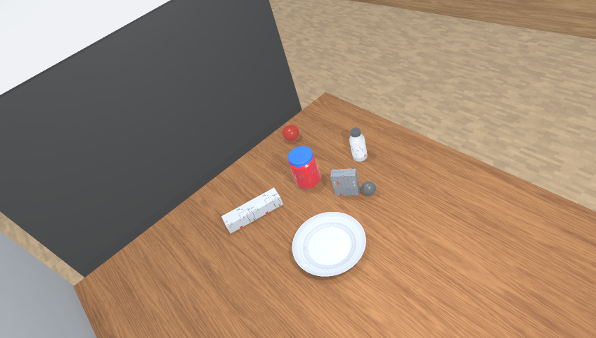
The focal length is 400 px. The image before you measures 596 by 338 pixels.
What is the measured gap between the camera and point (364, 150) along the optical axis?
4.033 feet

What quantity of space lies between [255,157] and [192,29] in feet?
1.566

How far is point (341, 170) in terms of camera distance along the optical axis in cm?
112.7

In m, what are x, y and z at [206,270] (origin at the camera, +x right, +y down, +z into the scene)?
(-0.256, 0.284, 1.116)

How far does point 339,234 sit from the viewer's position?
108.5 cm

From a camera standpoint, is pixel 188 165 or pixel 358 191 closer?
pixel 358 191

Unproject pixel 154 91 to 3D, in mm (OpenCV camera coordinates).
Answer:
(-484, -259, 1333)

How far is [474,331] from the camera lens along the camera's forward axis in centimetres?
84.0

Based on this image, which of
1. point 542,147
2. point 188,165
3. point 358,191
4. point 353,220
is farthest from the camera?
point 542,147

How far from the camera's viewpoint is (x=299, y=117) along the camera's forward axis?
1.486 meters

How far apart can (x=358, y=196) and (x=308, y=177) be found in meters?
0.159

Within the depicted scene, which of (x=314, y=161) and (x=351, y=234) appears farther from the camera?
(x=314, y=161)

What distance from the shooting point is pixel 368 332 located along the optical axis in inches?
35.14

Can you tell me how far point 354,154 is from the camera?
1.240m

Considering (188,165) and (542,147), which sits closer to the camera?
(188,165)

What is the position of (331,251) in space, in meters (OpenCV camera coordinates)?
(0.089, 0.220, 1.053)

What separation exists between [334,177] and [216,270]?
42.0 cm

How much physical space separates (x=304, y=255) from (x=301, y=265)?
38 mm

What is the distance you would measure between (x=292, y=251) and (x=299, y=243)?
0.034 m

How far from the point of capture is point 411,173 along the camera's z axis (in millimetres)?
1172

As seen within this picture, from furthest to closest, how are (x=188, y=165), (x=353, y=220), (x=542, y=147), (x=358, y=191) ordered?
(x=542, y=147)
(x=188, y=165)
(x=358, y=191)
(x=353, y=220)

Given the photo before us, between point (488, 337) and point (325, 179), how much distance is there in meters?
0.608

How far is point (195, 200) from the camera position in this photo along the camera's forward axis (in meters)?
1.319
